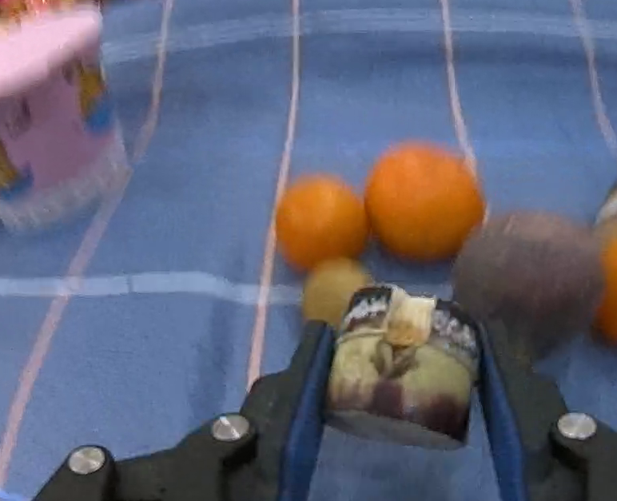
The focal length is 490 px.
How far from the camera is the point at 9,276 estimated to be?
20.0 cm

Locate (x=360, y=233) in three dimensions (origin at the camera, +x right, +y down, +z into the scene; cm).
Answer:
(1.9, -0.6, 17.3)

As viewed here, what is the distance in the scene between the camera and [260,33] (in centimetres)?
27.6

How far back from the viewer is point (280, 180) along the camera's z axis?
0.739 feet

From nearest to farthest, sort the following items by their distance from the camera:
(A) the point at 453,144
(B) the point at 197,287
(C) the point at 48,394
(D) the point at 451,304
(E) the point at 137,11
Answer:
(D) the point at 451,304, (C) the point at 48,394, (B) the point at 197,287, (A) the point at 453,144, (E) the point at 137,11

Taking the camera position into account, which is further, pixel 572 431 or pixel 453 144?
pixel 453 144

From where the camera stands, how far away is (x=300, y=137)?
0.811 ft

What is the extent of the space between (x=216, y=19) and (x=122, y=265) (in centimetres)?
17.3

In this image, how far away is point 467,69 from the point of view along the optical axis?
0.844 feet

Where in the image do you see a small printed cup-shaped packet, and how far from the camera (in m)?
(399, 377), 0.092 m

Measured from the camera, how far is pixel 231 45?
27.9 centimetres

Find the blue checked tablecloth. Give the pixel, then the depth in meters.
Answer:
(99, 385), 0.156 meters

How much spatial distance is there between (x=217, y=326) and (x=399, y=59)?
7.27 inches

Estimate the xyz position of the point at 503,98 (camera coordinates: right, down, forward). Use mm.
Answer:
(108, -86, 251)

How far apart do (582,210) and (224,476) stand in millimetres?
192

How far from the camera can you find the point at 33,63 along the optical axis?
0.172 meters

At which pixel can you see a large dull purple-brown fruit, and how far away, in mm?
(527, 277), 124 mm

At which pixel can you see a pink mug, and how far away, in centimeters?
[35, 129], 19.2 centimeters

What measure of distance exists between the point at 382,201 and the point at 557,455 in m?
0.113

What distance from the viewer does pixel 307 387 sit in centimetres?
9.4

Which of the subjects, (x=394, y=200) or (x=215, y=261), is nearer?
(x=394, y=200)
